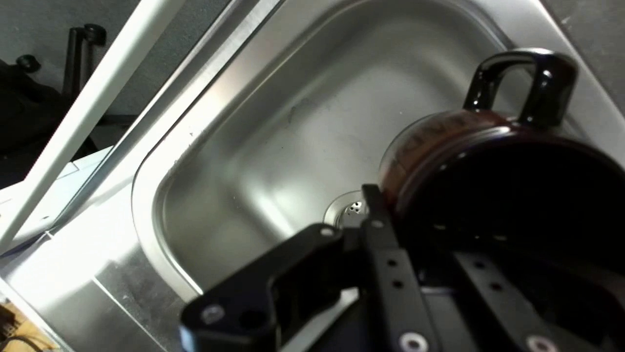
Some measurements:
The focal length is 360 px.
Between the surface at (2, 260) and the surface at (437, 81), the distance is 501 mm.
Looking at the surface at (55, 71) and the surface at (171, 257), the one further back is the surface at (55, 71).
From where the picture was taken, the surface at (567, 67) is about 138 mm away.
Of the surface at (53, 14) and the surface at (197, 98), the more distant from the viewpoint is the surface at (53, 14).
The Euclidean distance from the surface at (567, 67) to the surface at (171, 257) measures 352 mm.
Looking through the camera, the surface at (437, 81) is about 368 mm away.
From the viewpoint of this photo, the surface at (2, 260) is 389 mm away.
In the real scene, the surface at (197, 98) and the surface at (53, 14) are separated by 1454 mm, point to point.
